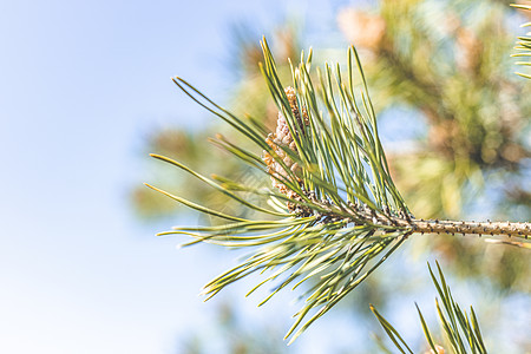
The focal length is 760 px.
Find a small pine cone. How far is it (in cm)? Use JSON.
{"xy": [284, 143], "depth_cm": 25.2}
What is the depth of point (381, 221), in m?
0.243
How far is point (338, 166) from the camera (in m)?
0.242
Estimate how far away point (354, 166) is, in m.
0.247
